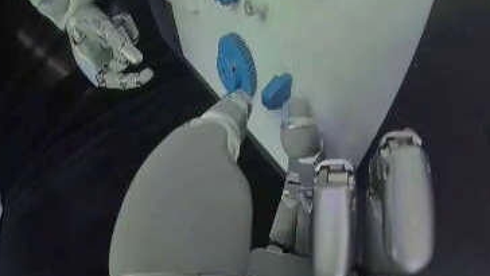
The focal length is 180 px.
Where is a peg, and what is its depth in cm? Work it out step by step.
Position in the image: (275, 90)
Edge pixels: (264, 105), (291, 79)
Apparent span = √((291 - 264)² + (105 - 79)²) = 37 px
Physical span ≈ 3.2 cm
Depth = focal length · physical span / apparent span = 180 · 3.2 / 37 = 15.6 cm
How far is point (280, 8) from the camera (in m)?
0.130
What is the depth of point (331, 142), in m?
0.159
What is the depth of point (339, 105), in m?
0.133
